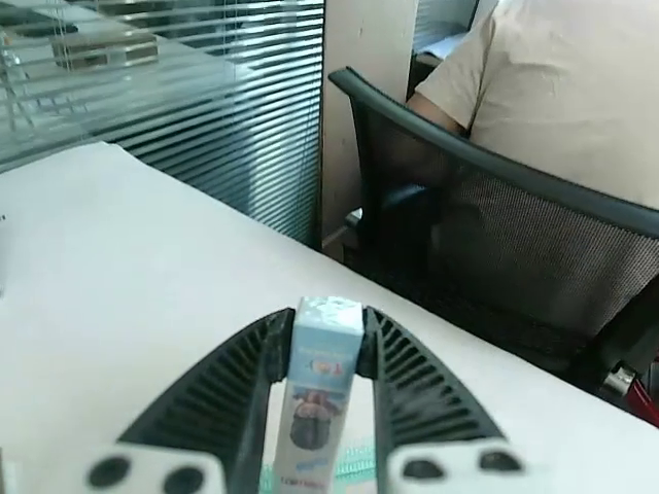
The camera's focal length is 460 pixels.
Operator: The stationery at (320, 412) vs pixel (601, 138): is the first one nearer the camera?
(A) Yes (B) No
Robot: A
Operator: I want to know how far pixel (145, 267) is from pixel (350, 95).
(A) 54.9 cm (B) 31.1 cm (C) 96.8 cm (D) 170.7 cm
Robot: B
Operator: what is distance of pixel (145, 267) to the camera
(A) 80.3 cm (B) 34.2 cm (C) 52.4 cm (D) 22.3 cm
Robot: C
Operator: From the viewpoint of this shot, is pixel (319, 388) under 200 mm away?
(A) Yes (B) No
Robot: A
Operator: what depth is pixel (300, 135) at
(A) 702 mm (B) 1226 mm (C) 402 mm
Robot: B
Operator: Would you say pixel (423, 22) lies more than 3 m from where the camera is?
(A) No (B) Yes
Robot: A
